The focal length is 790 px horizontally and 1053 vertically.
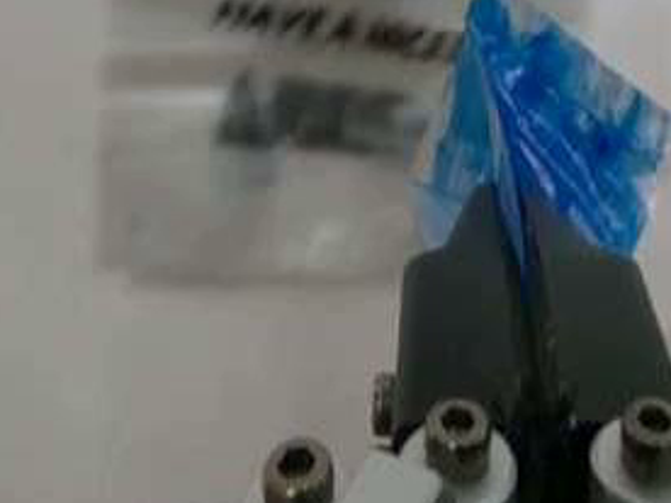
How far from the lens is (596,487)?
0.272 feet

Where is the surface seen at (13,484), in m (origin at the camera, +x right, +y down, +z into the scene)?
(-0.185, 0.102, 0.488)

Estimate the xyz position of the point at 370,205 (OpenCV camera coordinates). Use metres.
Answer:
(0.024, -0.022, 0.504)

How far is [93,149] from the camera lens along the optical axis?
0.442 meters

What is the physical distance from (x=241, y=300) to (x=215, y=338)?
0.024 metres

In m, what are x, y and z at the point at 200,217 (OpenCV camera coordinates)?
(-0.076, -0.015, 0.471)

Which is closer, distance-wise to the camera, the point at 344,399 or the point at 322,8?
the point at 322,8

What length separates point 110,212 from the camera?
454 millimetres

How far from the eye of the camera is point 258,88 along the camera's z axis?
456mm

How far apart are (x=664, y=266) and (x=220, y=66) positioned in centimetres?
38.8

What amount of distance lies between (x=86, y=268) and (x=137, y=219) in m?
0.034

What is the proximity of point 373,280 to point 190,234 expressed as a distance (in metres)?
0.122

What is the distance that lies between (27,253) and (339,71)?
0.185m

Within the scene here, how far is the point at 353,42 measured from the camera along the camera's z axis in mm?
461

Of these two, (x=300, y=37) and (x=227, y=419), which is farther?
(x=227, y=419)

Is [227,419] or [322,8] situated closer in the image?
[322,8]

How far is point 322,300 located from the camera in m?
0.519

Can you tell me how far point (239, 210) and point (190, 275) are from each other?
0.135 feet

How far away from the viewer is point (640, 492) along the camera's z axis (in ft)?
0.264

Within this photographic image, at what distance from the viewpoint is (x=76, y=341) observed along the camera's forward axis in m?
0.474

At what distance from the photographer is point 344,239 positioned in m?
0.507
